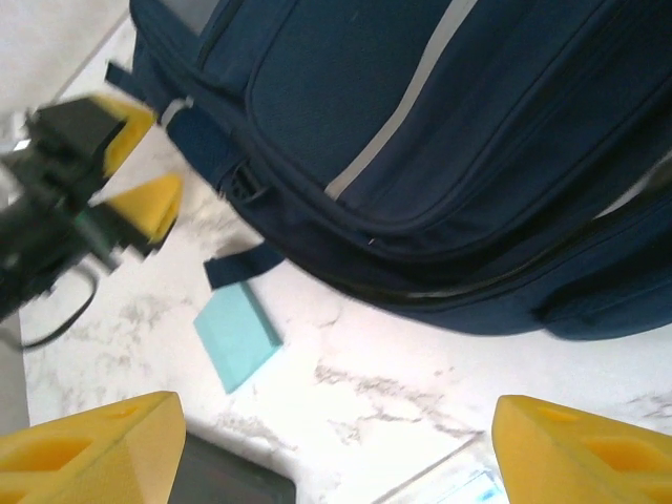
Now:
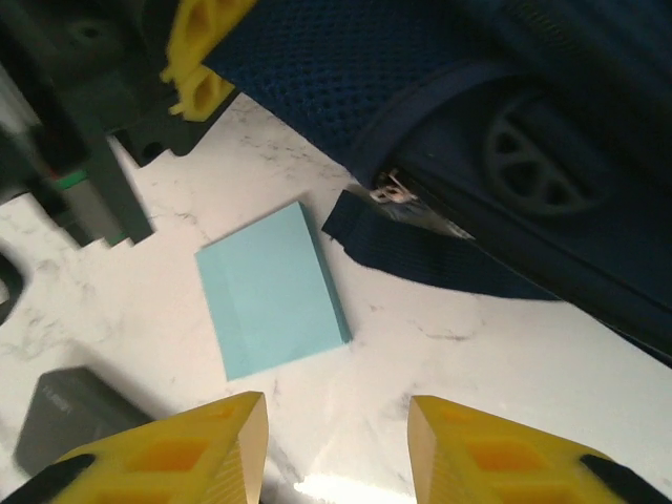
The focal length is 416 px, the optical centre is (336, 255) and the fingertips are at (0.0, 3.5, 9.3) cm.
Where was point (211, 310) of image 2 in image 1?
[208, 353]
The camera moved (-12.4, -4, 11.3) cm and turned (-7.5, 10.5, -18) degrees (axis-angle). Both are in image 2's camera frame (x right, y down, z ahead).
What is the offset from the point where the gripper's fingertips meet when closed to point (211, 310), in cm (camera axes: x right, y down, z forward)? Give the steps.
Same point in image 1: (208, 353)
Lens distortion: small
Without the rotation = (208, 353) rotated by (7.5, -10.5, 18) degrees = (105, 244)
Parallax in x = 105 - 211 = -106 px
Pixels from centre = 105 - 336 = -231 px
Depth = (focal length · move right - pixels from centre · move ahead) / parallax = (416 · (-12.4) - (-231) · 11.3) / (-106) = (-5158.4 - (-2610.3)) / (-106) = -2548.1 / (-106) = 24.0 cm
Right of the camera = (x - centre x) · depth / focal length = (211 - 336) · 24.0 / 416 = -7.2 cm
Down from the camera = (y - centre y) · depth / focal length = (310 - 255) · 24.0 / 416 = 3.2 cm
From the fingertips = (right, down, depth) - fingertips = (-7.2, 3.2, 24.0) - (0.0, 3.5, 9.3) = (-7.2, -0.3, 14.7) cm
If I closed now, would that point be between the fingertips? no
